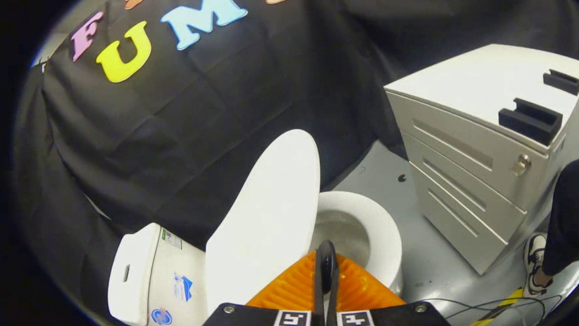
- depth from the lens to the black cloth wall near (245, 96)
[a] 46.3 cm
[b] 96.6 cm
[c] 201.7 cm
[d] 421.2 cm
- b
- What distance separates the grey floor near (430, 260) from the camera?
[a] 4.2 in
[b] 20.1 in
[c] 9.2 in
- b
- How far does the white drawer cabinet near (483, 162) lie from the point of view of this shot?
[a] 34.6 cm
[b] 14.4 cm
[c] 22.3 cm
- c
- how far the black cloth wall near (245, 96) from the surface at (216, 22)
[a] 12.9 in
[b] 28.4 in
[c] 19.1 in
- c
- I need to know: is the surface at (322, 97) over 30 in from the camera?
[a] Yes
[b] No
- a
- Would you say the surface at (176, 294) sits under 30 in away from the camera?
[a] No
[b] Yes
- b
